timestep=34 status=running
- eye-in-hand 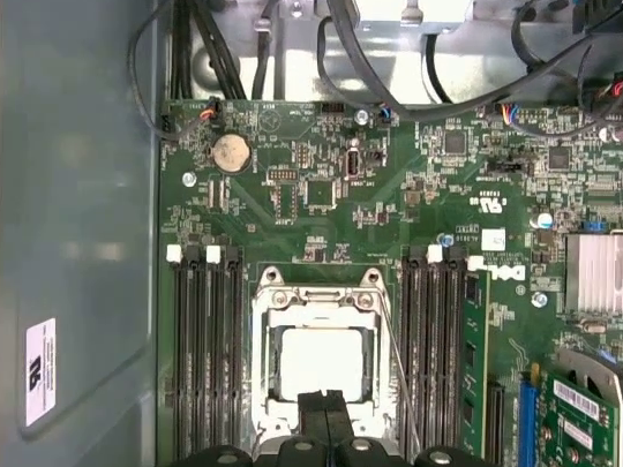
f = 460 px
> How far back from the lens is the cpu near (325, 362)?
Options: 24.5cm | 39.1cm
24.5cm
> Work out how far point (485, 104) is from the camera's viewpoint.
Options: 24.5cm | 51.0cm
24.5cm
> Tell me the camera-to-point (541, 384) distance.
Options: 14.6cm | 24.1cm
24.1cm
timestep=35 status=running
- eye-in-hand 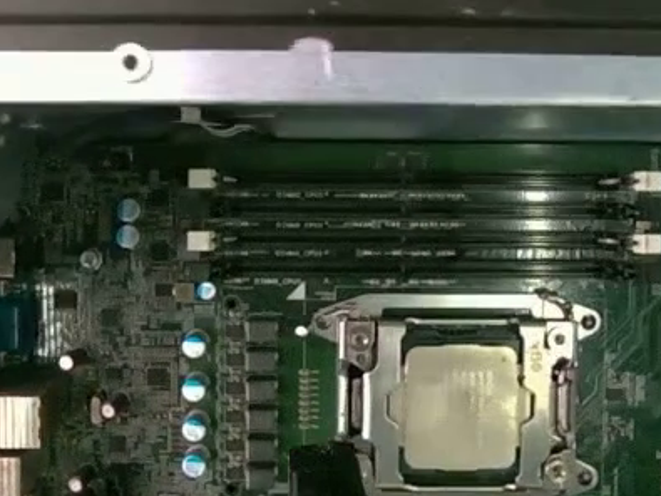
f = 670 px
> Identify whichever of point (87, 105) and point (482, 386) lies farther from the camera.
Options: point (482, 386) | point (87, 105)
point (482, 386)
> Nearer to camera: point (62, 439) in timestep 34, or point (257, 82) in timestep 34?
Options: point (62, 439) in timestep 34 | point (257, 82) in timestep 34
point (62, 439) in timestep 34
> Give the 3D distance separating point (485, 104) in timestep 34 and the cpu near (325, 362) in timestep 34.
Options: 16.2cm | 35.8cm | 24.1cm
16.2cm
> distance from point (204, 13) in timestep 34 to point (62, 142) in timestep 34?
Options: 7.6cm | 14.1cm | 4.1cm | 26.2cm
14.1cm
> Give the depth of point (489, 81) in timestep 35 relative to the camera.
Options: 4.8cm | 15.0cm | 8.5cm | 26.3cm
8.5cm
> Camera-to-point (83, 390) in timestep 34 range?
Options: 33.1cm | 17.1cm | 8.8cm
17.1cm
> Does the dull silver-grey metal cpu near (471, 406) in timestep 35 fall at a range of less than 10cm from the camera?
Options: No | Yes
No
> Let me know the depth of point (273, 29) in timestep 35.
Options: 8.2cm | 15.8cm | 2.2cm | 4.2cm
8.2cm
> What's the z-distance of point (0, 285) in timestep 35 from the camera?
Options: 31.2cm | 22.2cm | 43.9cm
22.2cm
